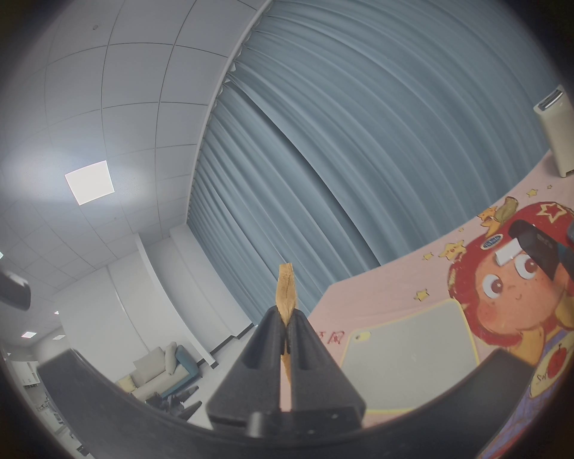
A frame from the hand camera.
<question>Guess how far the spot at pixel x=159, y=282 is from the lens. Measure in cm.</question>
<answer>Roughly 220.7 cm</answer>
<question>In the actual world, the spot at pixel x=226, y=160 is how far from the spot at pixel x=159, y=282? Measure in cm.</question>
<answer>Roughly 241.4 cm</answer>
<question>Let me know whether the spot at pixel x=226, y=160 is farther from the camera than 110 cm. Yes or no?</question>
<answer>Yes</answer>
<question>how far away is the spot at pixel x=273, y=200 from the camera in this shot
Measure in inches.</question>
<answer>Roughly 55.2 in</answer>
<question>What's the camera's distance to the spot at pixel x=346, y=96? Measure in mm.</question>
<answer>Roughly 742 mm</answer>
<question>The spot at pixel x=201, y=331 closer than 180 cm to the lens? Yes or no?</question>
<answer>No</answer>
